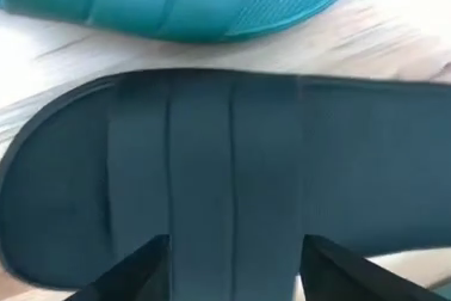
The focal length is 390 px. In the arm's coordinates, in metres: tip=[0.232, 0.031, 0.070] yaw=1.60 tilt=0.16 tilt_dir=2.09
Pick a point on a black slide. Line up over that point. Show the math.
Black slide: pixel (230, 159)
Spot straight below the gripper: (222, 221)
Offset right in the image ≈ 0.004 m
Offset up in the image ≈ 0.021 m
Image right, in the arm's axes = (cos(yaw), sin(yaw)) = (cos(1.60), sin(1.60)) = (-0.029, 1.000)
Image up, in the arm's axes = (-sin(yaw), cos(yaw)) = (-1.000, -0.029)
Move = offset right × image right + offset up × image up = 0.004 × (-0.029, 1.000) + 0.021 × (-1.000, -0.029) = (-0.021, 0.003) m
Target = tip + move = (0.232, 0.031) + (-0.021, 0.003) = (0.211, 0.034) m
Distance to move = √((-0.021)² + 0.003²) = 0.021 m
Already lined up (within 0.02 m)? 0.021 ≥ 0.02, so no
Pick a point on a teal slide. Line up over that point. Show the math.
Teal slide: pixel (198, 4)
Spot straight below the gripper: (222, 221)
Offset right in the image ≈ -0.006 m
Offset up in the image ≈ 0.070 m
Image right, in the arm's axes = (cos(yaw), sin(yaw)) = (cos(1.60), sin(1.60)) = (-0.029, 1.000)
Image up, in the arm's axes = (-sin(yaw), cos(yaw)) = (-1.000, -0.029)
Move = offset right × image right + offset up × image up = -0.006 × (-0.029, 1.000) + 0.070 × (-1.000, -0.029) = (-0.070, -0.008) m
Target = tip + move = (0.232, 0.031) + (-0.070, -0.008) = (0.162, 0.023) m
Distance to move = √((-0.070)² + (-0.008)²) = 0.070 m
Already lined up (within 0.02 m)? 0.070 ≥ 0.02, so no
